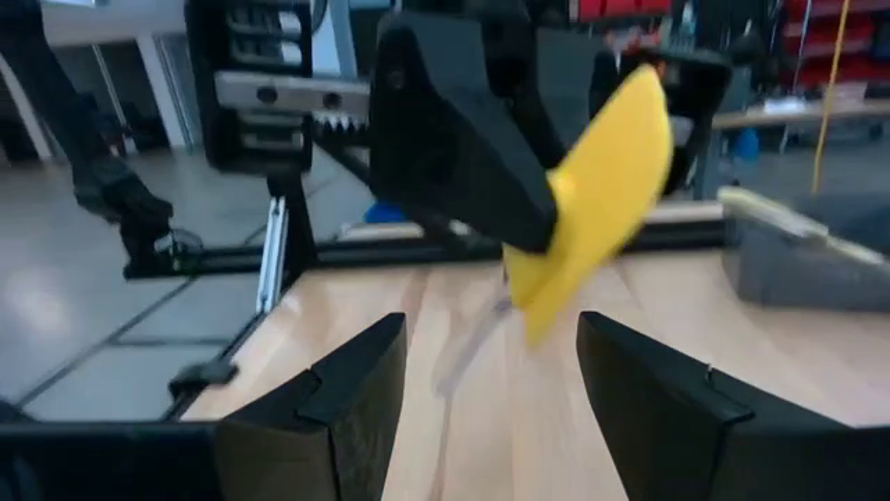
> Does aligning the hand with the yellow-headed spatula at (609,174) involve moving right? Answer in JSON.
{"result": true}
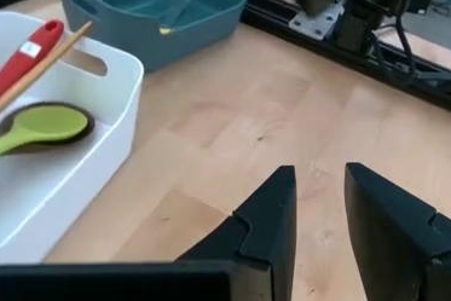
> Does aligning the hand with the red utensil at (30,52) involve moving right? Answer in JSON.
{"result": false}
